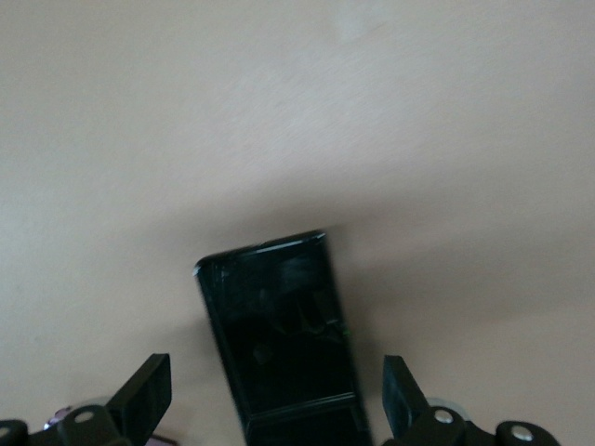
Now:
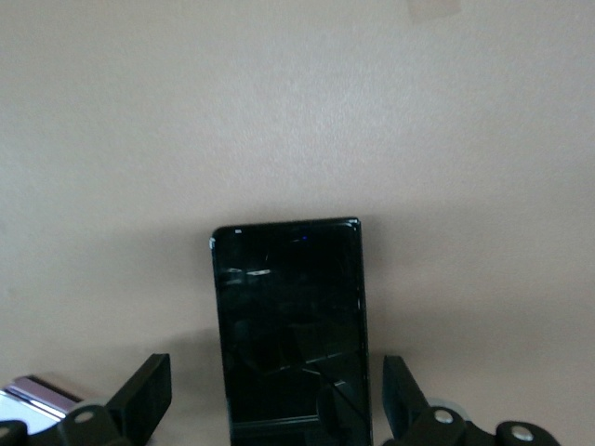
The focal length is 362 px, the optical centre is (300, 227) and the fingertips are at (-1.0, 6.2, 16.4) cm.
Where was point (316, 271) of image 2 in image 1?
[291, 283]
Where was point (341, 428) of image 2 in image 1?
[338, 410]
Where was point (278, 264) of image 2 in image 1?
[257, 285]
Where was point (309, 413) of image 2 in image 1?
[308, 394]
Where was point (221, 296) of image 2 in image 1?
[214, 314]
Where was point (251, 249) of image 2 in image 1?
[231, 274]
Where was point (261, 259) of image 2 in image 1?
[241, 283]
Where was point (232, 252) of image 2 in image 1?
[215, 280]
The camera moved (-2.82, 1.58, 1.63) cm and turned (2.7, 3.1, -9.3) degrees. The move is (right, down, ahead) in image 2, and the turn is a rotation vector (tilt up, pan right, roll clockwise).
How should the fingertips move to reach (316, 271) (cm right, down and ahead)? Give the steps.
In image 1: (291, 283)
Lens distortion: small
Without the rotation = (291, 283) rotated by (-2.7, -3.1, 9.3) degrees = (261, 297)
Shift in x = 261 - 316 = -55 px
Pixels from centre = 261 - 300 = -39 px
Depth = (focal length * move right - pixels from centre * move ahead) / shift = (362 * (-2.82) - (-39) * 1.63) / (-55) = (-1020.84 - (-63.57)) / (-55) = -957.27 / (-55) = 17.4 cm
Right of the camera = (x - centre x) * depth / focal length = (316 - 300) * 17.4 / 362 = 0.8 cm
Down from the camera = (y - centre y) * depth / focal length = (271 - 227) * 17.4 / 362 = 2.1 cm
From the fingertips = (right, down, depth) - fingertips = (0.8, 2.1, 17.4) - (-1.0, 6.2, 16.4) = (1.8, -4.1, 1.0) cm
Between the fingers? no
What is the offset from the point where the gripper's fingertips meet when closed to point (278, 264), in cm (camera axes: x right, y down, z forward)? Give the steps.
In image 1: (257, 285)
Lens distortion: small
Without the rotation = (257, 285) rotated by (-2.7, -3.1, 9.3) degrees = (226, 294)
Shift in x = 226 - 278 = -52 px
Pixels from centre = 226 - 300 = -74 px
Depth = (focal length * move right - pixels from centre * move ahead) / shift = (362 * (-2.82) - (-74) * 1.63) / (-52) = (-1020.84 - (-120.62)) / (-52) = -900.22 / (-52) = 17.3 cm
Right of the camera = (x - centre x) * depth / focal length = (278 - 300) * 17.3 / 362 = -1.1 cm
Down from the camera = (y - centre y) * depth / focal length = (264 - 227) * 17.3 / 362 = 1.8 cm
From the fingertips = (right, down, depth) - fingertips = (-1.1, 1.8, 17.3) - (-1.0, 6.2, 16.4) = (-0.1, -4.4, 0.9) cm
Between the fingers? no
